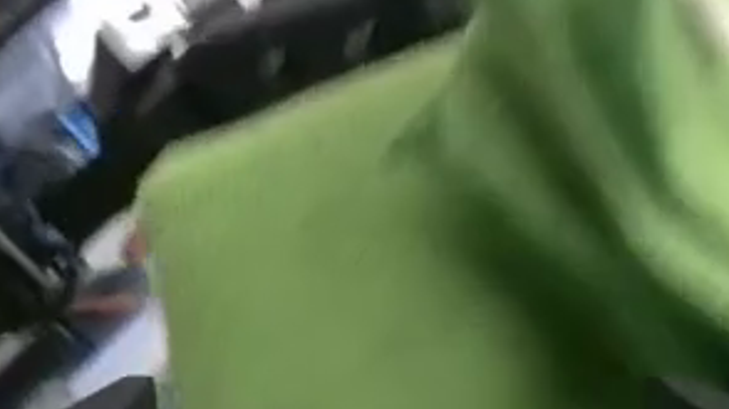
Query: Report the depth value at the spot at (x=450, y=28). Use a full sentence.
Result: In camera coordinates, the spot at (x=450, y=28) has a depth of 24.3 cm.
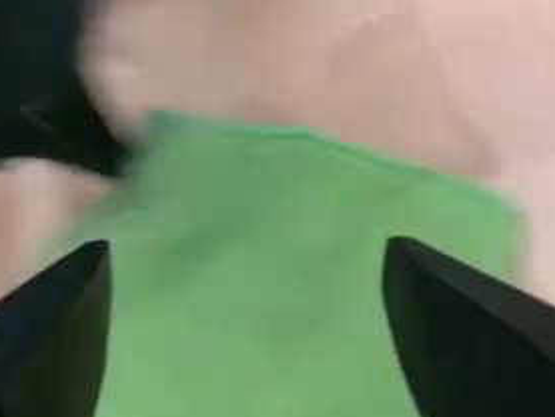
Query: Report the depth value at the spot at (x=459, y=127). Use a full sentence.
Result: In camera coordinates, the spot at (x=459, y=127) has a depth of 27.4 cm.
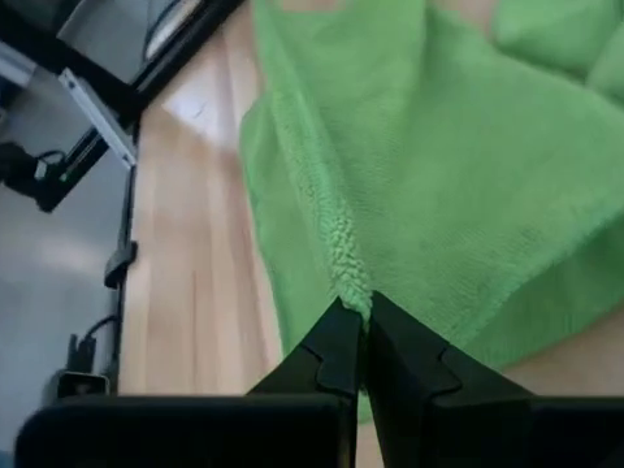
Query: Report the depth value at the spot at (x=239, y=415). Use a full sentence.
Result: In camera coordinates, the spot at (x=239, y=415) has a depth of 3.5 cm.
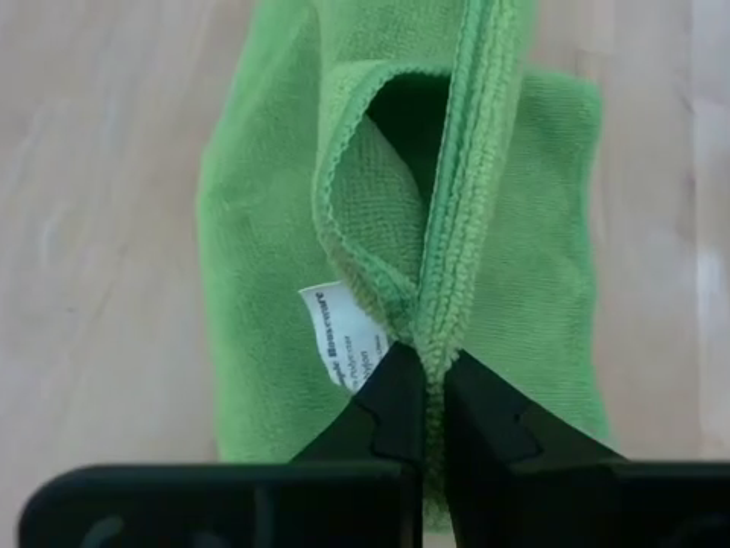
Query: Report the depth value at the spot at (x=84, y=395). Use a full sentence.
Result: In camera coordinates, the spot at (x=84, y=395) has a depth of 15.3 cm.
